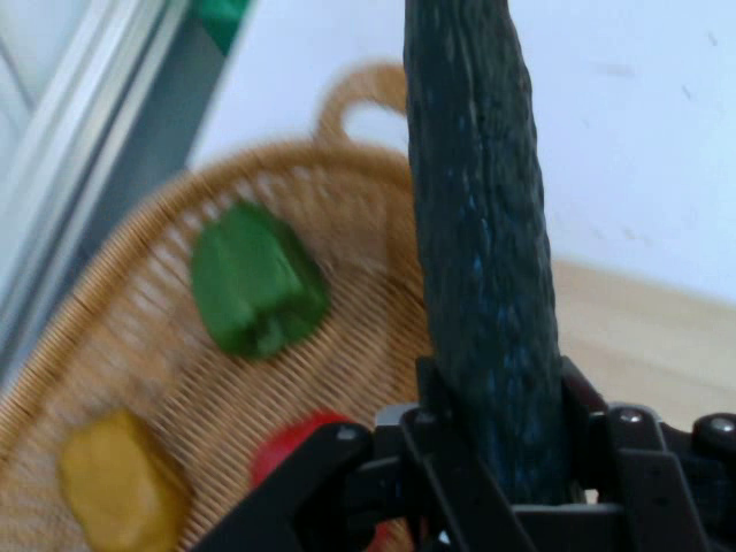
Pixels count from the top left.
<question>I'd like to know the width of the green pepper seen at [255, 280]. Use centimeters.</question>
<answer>7.3cm wide.</answer>
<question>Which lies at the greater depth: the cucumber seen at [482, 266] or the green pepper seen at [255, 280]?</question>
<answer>The green pepper is farther.</answer>
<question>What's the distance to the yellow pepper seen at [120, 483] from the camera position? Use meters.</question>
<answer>The depth is 0.379m.</answer>
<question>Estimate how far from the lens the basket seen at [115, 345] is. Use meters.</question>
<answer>Roughly 0.430m from the viewpoint.</answer>
